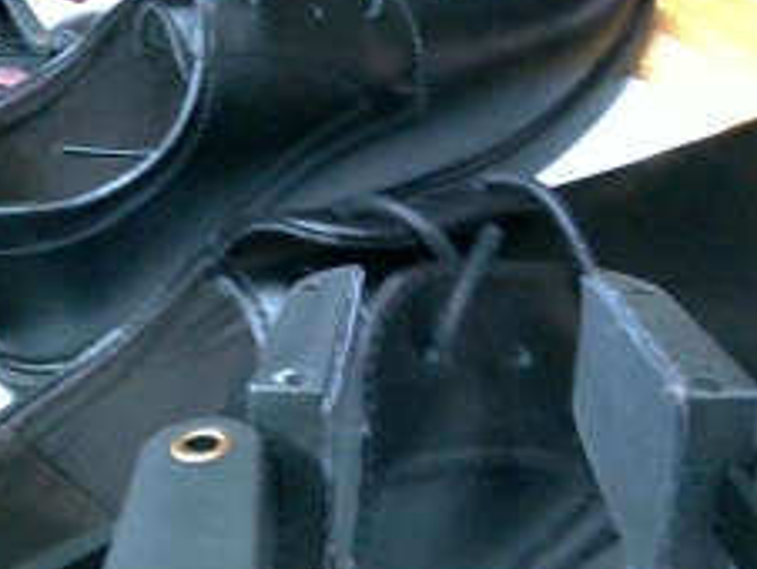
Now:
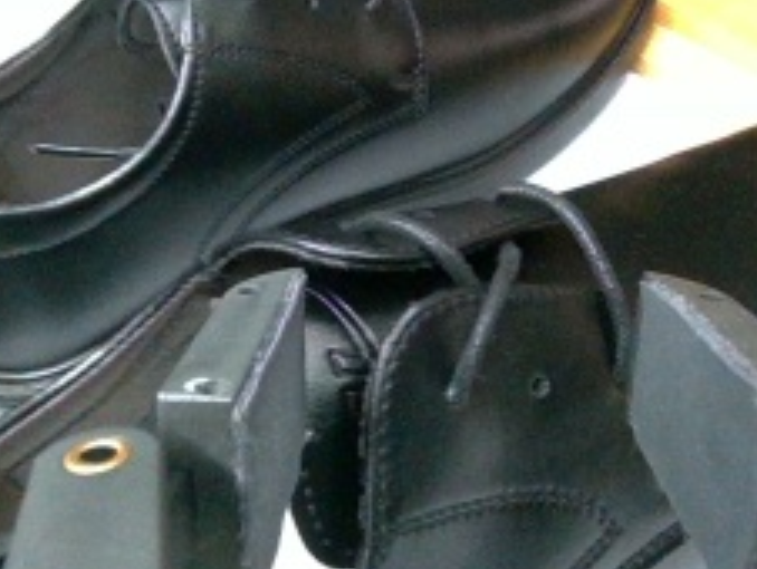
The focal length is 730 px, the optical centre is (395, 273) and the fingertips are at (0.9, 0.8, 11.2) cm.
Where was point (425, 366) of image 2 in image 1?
[408, 331]
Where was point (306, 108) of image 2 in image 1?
[311, 110]
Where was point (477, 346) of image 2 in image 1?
[456, 314]
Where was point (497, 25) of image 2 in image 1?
[497, 32]
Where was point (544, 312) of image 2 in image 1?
[522, 286]
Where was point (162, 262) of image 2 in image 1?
[178, 256]
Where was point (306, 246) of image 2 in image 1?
[301, 225]
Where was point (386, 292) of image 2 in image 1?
[375, 266]
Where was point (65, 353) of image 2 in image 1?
[84, 340]
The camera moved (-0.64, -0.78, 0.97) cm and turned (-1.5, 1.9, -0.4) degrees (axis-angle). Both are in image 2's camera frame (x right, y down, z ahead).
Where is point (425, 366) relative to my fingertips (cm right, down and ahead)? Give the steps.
Same point in image 1: (408, 331)
Lens distortion: small
Without the rotation = (408, 331) rotated by (1.5, -1.9, 0.4) degrees = (383, 312)
Disparity in y = 312 - 366 = -54 px
Pixels from centre = 312 - 273 = 39 px
Depth = (focal length * move down - pixels from centre * move ahead) / disparity = (730 * (-0.78) - 39 * 0.97) / (-54) = (-569.4 - 37.83) / (-54) = -607.23 / (-54) = 11.2 cm
Right of the camera = (x - centre x) * depth / focal length = (425 - 395) * 11.2 / 730 = 0.5 cm
Down from the camera = (y - centre y) * depth / focal length = (366 - 273) * 11.2 / 730 = 1.4 cm
Offset = (right, down, depth) - fingertips = (0.5, 1.4, 11.2) - (0.9, 0.8, 11.2) = (-0.4, 0.6, 0.0) cm
Between the fingers? yes
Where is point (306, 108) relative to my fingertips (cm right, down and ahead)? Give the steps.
Same point in image 1: (311, 110)
Lens distortion: small
Without the rotation = (311, 110) rotated by (1.5, -1.9, 0.4) degrees = (287, 88)
Disparity in y = 88 - 108 = -20 px
Pixels from centre = 88 - 273 = -185 px
Depth = (focal length * move down - pixels from centre * move ahead) / disparity = (730 * (-0.78) - (-185) * 0.97) / (-20) = (-569.4 - (-179.45)) / (-20) = -389.95 / (-20) = 19.5 cm
Right of the camera = (x - centre x) * depth / focal length = (306 - 395) * 19.5 / 730 = -2.4 cm
Down from the camera = (y - centre y) * depth / focal length = (108 - 273) * 19.5 / 730 = -4.4 cm
Offset = (right, down, depth) - fingertips = (-2.4, -4.4, 19.5) - (0.9, 0.8, 11.2) = (-3.3, -5.2, 8.3) cm
Between the fingers? no
